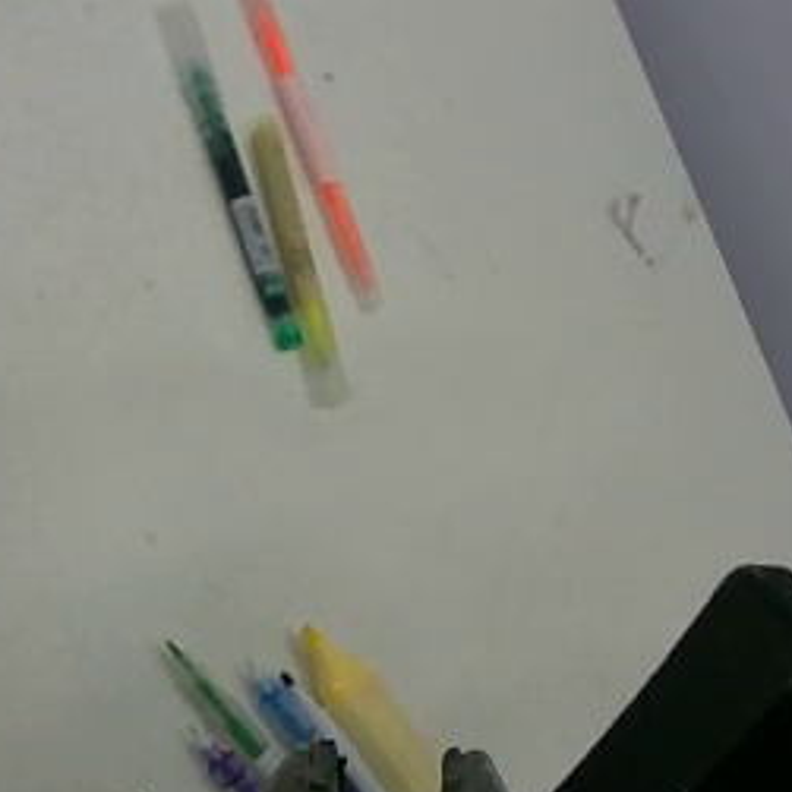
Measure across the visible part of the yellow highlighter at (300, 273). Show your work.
Real span ~ 11.9 cm
Edge pixels: (262, 121), (333, 406)
Span in pixels = sqrt((333 - 262)**2 + (406 - 121)**2) = 294 px
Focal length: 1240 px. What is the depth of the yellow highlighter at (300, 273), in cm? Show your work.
Distance = focal length * real span / span in pixels = 1240 * 11.9 / 294 = 50.2 cm
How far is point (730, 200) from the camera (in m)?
0.78
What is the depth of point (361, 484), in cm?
46.4
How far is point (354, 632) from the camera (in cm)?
43.9
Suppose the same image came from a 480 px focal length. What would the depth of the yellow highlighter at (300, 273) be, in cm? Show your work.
Distance = focal length * real span / span in pixels = 480 * 11.9 / 294 = 19.4 cm
